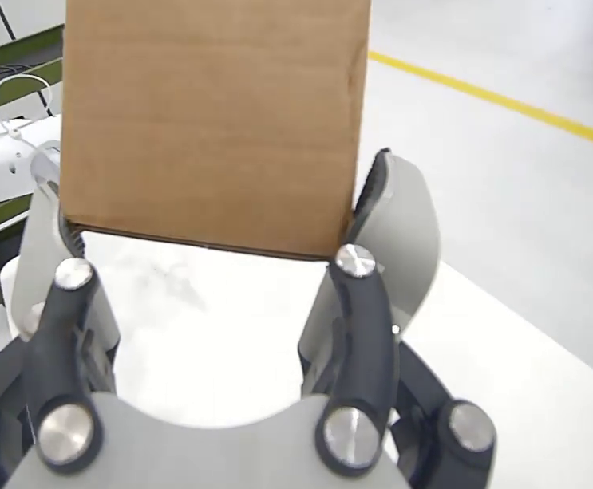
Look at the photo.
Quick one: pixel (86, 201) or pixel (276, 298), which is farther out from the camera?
Pixel (276, 298)
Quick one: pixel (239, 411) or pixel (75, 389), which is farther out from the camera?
Pixel (239, 411)
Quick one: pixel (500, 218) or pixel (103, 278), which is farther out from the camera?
Pixel (500, 218)
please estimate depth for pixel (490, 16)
Approximately 236.0 cm
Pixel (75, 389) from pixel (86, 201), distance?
Approximately 4.9 cm
